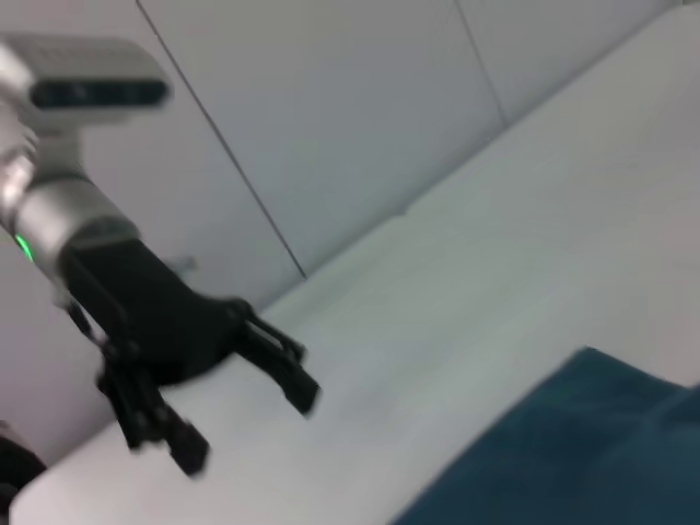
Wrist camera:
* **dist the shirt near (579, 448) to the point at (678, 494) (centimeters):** 6.7
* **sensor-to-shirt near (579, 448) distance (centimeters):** 40.7
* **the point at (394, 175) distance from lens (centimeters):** 93.7
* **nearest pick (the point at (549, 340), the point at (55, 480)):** point at (549, 340)
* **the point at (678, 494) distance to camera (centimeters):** 34.9
